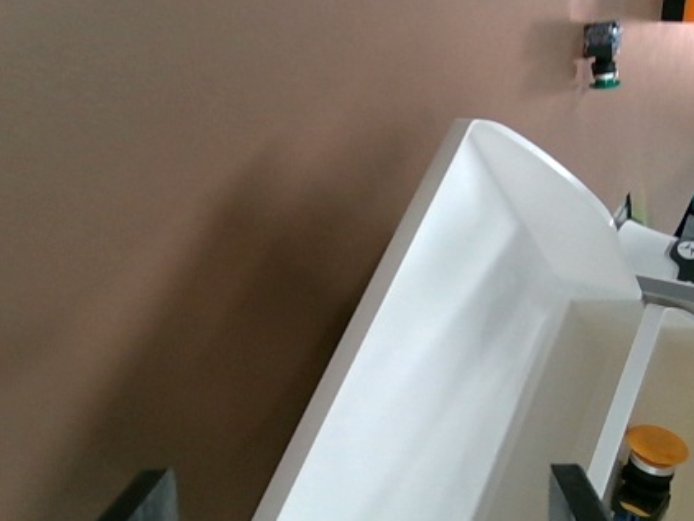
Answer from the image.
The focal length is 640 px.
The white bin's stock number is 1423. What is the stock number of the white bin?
1423
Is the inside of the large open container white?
Yes, the inside of the container is white.
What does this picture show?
A white open bin with a divider sits on a brown surface, with a black part with an orange round top in one section and a few other small items around it.
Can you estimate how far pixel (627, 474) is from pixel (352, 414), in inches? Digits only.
8.3
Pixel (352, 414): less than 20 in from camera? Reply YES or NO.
YES
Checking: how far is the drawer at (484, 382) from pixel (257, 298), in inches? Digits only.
6.3
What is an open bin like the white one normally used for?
Holding or storing items
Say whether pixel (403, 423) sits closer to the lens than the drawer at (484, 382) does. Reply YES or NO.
YES
